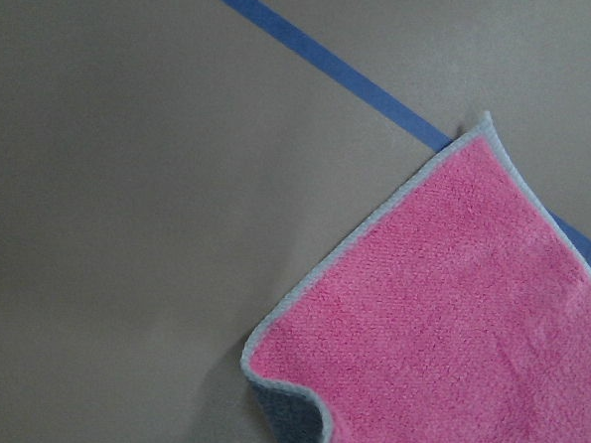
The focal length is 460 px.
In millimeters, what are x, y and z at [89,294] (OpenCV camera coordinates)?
(-82, 29, 183)

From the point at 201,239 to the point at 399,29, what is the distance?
0.138m

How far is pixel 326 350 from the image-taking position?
20.8 centimetres

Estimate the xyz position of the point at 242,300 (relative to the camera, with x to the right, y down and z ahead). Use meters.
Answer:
(-0.023, 0.034, 0.200)

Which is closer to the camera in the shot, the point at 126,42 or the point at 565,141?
the point at 126,42

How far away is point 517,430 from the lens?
236 mm

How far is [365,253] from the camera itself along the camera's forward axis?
21.5 cm

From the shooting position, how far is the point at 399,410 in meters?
0.217

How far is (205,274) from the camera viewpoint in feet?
0.642

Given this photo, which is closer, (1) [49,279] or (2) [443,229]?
(1) [49,279]

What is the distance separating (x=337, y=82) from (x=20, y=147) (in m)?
0.136

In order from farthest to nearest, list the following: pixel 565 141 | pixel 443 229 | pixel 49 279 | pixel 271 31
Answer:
1. pixel 565 141
2. pixel 443 229
3. pixel 271 31
4. pixel 49 279

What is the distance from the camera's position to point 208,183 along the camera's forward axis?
0.645 ft

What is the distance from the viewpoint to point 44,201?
179 millimetres

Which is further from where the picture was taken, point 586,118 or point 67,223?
point 586,118

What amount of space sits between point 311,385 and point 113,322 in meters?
0.089

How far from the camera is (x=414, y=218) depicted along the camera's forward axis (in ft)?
0.729

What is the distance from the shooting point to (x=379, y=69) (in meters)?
0.220

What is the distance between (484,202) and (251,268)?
0.403ft

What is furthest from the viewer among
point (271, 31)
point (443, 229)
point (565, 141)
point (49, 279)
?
point (565, 141)

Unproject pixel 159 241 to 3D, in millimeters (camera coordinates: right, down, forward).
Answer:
(-56, 8, 191)

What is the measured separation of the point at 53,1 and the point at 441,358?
230 millimetres
